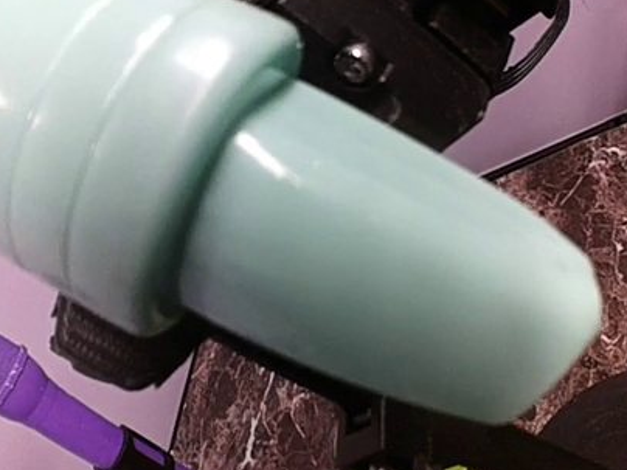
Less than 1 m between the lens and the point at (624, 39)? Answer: Yes
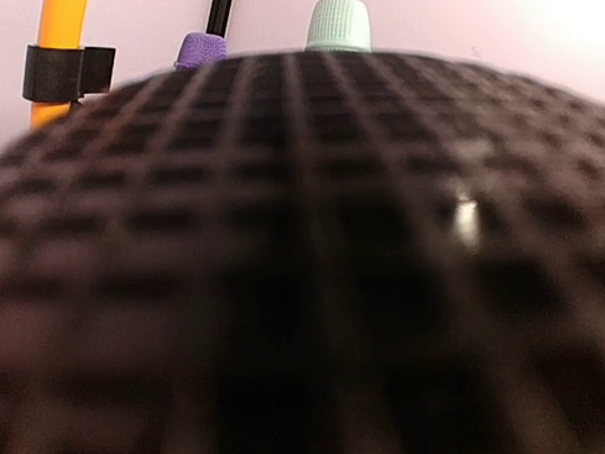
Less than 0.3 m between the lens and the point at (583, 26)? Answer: No
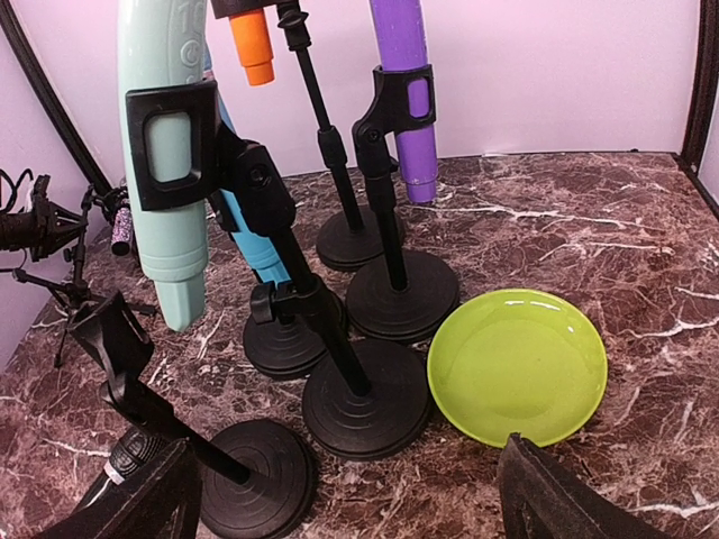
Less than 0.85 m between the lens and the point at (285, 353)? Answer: Yes
